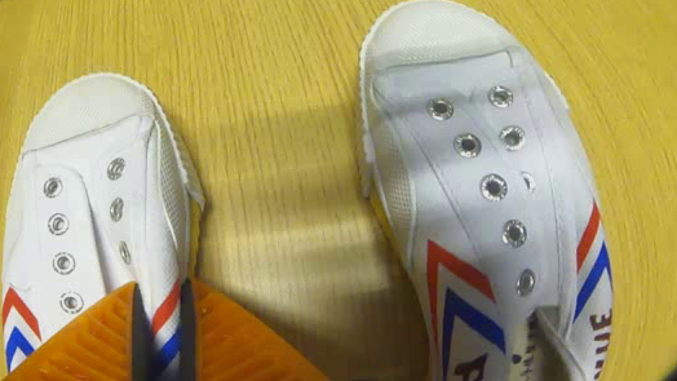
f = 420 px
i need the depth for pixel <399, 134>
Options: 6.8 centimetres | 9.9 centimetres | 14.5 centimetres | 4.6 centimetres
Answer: 14.5 centimetres
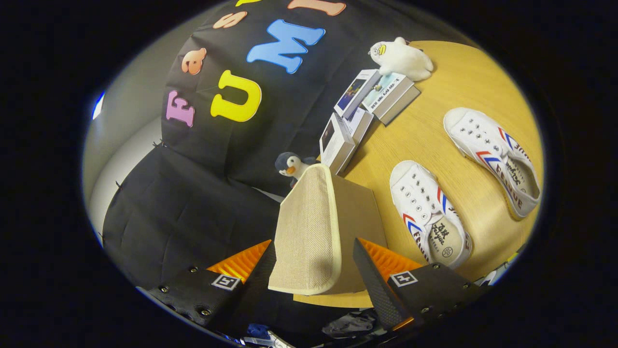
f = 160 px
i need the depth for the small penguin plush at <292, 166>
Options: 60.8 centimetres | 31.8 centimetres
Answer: 60.8 centimetres
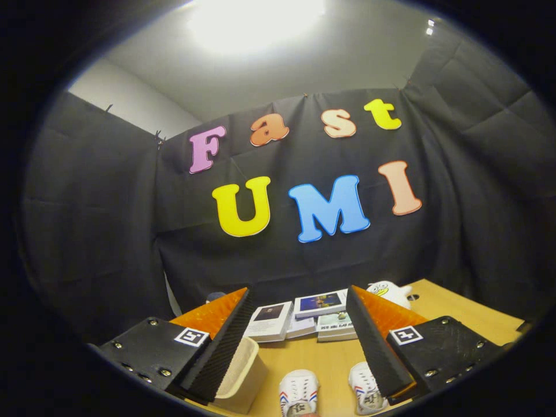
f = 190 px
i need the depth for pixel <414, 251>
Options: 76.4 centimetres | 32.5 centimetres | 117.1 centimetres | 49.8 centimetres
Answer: 76.4 centimetres
